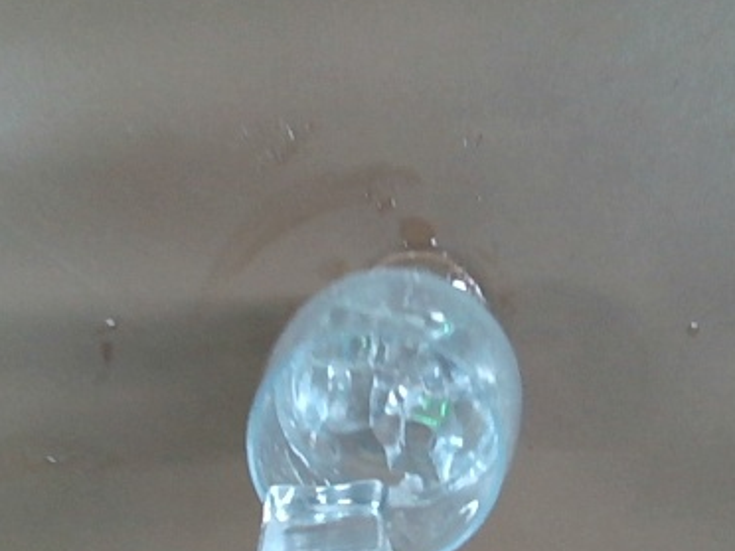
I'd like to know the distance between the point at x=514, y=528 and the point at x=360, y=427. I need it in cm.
They're about 19.4 centimetres apart.
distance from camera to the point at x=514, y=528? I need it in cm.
It's about 38.3 centimetres away.
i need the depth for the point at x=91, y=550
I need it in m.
Around 0.413 metres.
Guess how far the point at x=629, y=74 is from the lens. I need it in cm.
35.3 centimetres, roughly.
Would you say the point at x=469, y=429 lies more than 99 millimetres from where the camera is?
Yes
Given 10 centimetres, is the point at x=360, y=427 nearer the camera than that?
No
